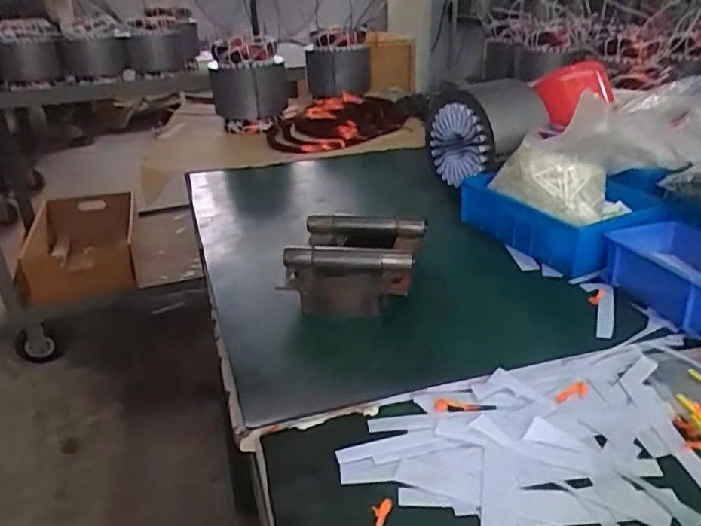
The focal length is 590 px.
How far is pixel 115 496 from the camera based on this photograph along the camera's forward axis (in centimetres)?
152.2

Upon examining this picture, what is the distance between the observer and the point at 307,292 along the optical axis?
1.920 feet

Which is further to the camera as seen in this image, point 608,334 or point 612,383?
point 608,334

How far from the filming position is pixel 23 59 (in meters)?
1.548

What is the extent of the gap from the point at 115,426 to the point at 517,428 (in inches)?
56.73

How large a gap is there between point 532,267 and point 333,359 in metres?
0.284

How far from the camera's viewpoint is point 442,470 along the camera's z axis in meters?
0.414

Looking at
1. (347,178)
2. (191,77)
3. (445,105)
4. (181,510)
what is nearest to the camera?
(445,105)

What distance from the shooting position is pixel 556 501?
39.2cm

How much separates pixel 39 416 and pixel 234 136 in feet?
3.791

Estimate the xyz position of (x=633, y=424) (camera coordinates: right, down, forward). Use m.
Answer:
(0.214, 0.122, 0.450)

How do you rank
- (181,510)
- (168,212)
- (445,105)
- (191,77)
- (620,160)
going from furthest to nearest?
(168,212) > (191,77) > (181,510) > (445,105) > (620,160)

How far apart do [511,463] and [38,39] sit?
1.634 m

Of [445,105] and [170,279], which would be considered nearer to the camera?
[445,105]

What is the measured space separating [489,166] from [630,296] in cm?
26.6

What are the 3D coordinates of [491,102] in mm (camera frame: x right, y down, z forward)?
(220, -252, 930)

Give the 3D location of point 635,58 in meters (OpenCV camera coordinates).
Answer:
(0.582, -0.418, 1.212)

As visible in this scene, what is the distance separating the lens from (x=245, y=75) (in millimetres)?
1213

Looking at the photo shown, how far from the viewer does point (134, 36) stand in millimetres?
1528

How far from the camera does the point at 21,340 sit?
1884 mm

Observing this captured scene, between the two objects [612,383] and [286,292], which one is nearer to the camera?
[612,383]

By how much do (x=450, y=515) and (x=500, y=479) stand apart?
45 millimetres

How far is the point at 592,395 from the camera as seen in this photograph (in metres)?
0.480
